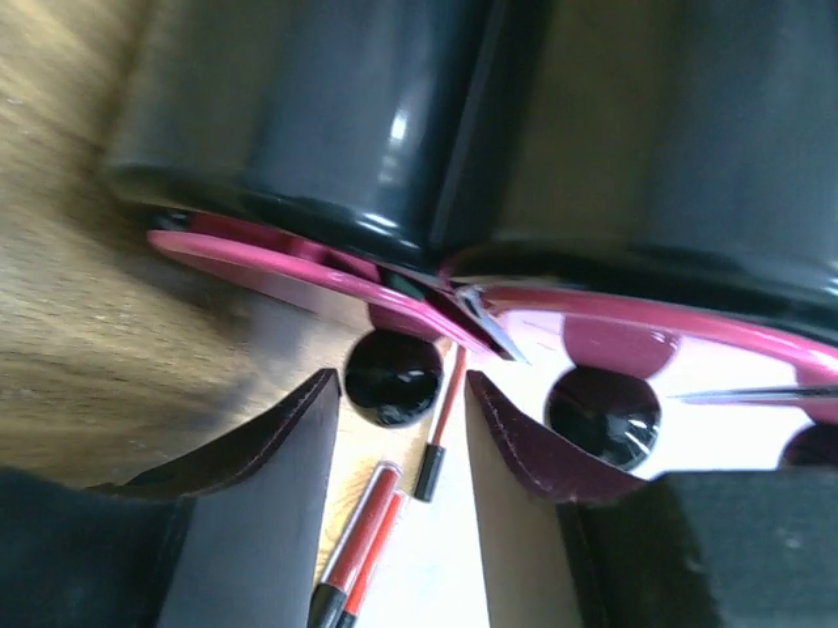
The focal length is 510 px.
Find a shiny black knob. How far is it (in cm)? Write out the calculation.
Pixel: (394, 369)
Endpoints: (346, 364), (436, 394)
Size in pixels = √((436 − 346)² + (394 − 364)²) = 95 px
Real size ≈ 2.8 cm
Distance = focal length × real size / size in pixels = 510 × 2.8 / 95 = 15.0 cm
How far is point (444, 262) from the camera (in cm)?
6.7
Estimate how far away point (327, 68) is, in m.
0.067
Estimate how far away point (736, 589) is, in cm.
2.9
